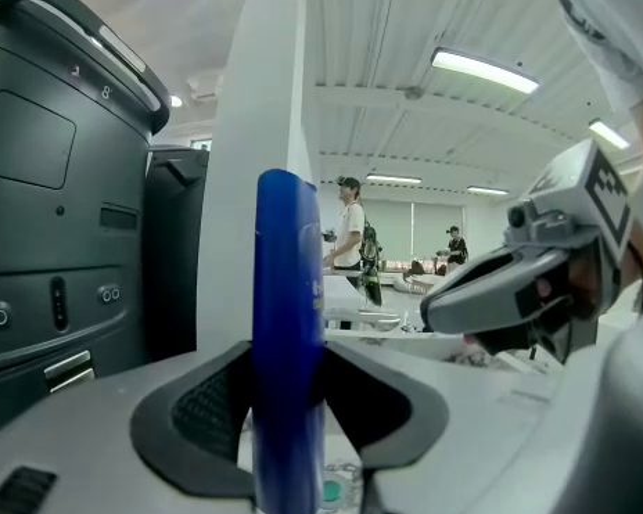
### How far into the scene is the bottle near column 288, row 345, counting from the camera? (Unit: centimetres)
8.9 cm or so.

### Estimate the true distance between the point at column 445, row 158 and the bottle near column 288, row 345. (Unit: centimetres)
It's about 501.5 cm.

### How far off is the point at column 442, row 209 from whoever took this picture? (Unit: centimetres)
456.5 cm.

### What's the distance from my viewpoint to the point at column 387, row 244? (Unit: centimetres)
Roughly 459.2 cm from the viewpoint.

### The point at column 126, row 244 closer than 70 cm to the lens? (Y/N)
Y

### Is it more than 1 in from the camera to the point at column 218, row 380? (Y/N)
Y

